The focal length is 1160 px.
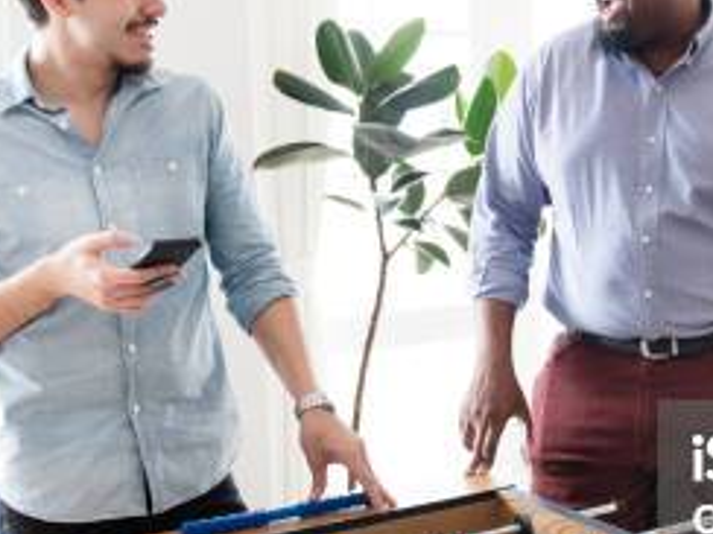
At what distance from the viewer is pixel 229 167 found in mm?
2076

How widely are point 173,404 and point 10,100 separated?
559mm

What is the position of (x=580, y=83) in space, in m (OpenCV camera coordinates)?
(0.48, -0.39, 2.44)

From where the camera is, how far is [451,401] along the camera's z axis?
4010 mm

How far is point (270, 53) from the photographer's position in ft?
10.9

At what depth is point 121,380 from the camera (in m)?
1.94

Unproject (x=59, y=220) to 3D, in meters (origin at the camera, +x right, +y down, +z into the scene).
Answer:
(-0.47, -0.07, 1.94)

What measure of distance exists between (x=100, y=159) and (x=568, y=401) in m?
1.03

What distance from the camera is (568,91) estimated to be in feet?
8.03

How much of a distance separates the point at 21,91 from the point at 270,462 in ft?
5.33

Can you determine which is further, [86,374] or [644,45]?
[644,45]

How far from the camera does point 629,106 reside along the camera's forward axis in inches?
92.4

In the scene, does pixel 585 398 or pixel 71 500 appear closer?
pixel 71 500

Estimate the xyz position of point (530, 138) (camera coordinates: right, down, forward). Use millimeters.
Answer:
(384, -283, 2540)

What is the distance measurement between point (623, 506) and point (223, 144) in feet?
3.44

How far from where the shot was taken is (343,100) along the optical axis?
3.31 meters

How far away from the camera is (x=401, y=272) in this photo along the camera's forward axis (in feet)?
12.6

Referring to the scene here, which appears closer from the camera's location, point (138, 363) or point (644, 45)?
point (138, 363)

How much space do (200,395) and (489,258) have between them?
839mm

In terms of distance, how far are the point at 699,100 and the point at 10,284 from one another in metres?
1.35

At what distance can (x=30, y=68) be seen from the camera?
1996mm
